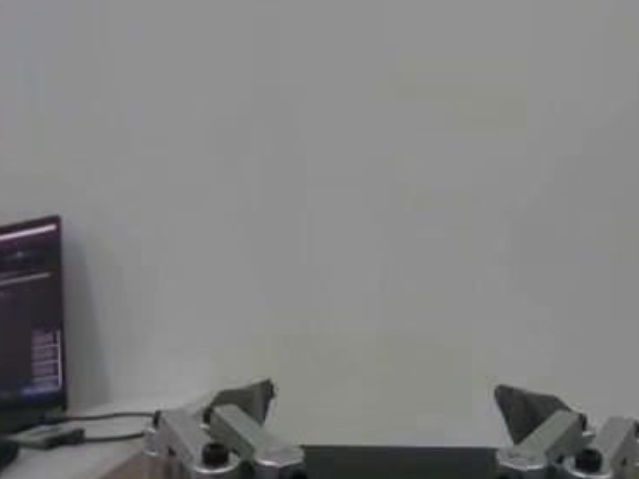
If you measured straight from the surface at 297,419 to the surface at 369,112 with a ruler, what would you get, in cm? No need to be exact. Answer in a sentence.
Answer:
The distance from the surface at 297,419 to the surface at 369,112 is 39 centimeters.
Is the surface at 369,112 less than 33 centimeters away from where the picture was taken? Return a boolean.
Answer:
False
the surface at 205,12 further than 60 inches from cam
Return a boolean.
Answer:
False
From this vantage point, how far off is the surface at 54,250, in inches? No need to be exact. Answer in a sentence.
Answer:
The z-distance from the camera to the surface at 54,250 is 31 inches.
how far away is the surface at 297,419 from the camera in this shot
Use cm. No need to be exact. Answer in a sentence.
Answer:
The surface at 297,419 appears at a camera distance of 71 centimeters.
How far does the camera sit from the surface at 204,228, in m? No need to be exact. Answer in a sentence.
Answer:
The depth of the surface at 204,228 is 0.75 meters.
